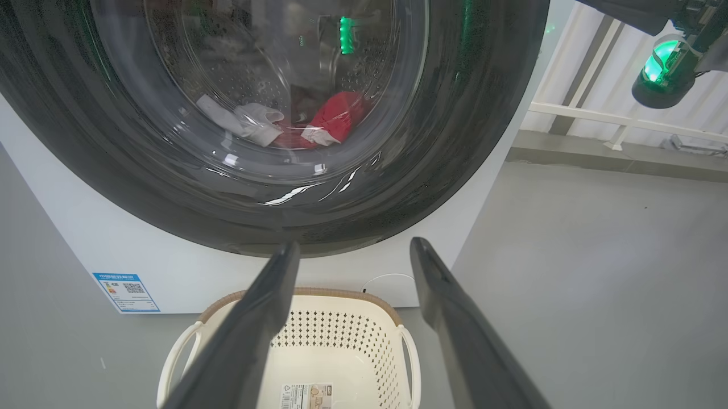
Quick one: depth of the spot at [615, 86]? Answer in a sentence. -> The z-distance from the camera to the spot at [615, 86] is 4.2 ft.
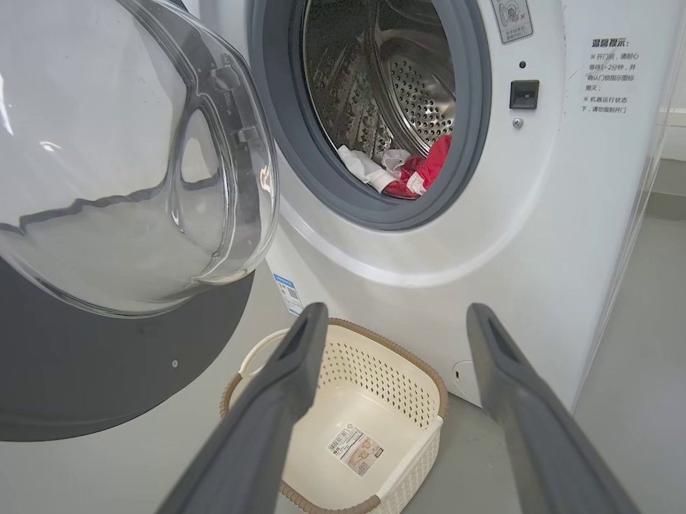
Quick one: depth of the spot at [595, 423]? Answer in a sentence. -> The z-distance from the camera to the spot at [595, 423] is 1.6 ft.
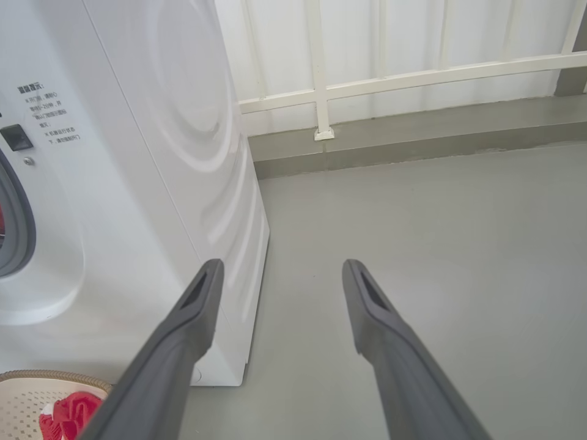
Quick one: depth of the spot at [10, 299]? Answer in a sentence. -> The z-distance from the camera to the spot at [10, 299] is 1.3 ft.
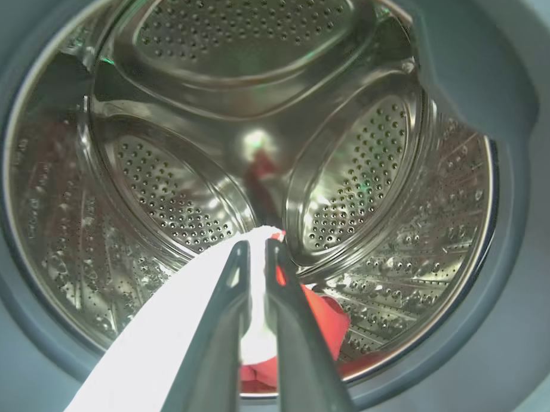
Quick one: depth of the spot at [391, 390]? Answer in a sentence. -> The z-distance from the camera to the spot at [391, 390] is 0.6 ft.
